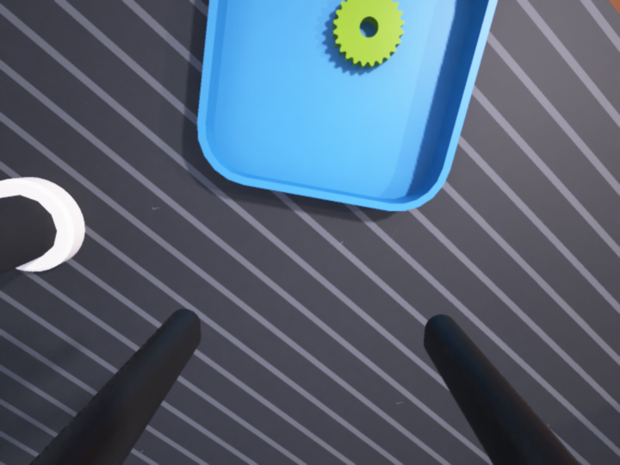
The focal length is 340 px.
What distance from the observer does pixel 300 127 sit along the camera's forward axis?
1.058 feet

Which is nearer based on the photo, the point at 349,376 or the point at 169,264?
the point at 169,264

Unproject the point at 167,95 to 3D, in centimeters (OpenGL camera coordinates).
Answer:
(-13.1, 12.6, -31.5)

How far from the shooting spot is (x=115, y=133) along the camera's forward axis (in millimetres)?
322

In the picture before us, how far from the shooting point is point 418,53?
309 millimetres

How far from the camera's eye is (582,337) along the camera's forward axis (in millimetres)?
391

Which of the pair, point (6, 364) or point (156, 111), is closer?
point (156, 111)

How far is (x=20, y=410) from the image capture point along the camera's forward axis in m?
0.39

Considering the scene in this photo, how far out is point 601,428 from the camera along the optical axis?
424 millimetres

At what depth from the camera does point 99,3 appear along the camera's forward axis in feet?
0.97

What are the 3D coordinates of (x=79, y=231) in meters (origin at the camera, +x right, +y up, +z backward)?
(-0.226, 0.001, -0.336)

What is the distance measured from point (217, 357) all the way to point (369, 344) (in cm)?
17.2

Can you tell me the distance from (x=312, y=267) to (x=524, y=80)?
270 mm

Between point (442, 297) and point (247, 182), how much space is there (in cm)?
24.1

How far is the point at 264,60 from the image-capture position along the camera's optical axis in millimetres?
307

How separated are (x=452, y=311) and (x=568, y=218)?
0.500 feet

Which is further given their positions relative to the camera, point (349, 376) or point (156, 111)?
point (349, 376)
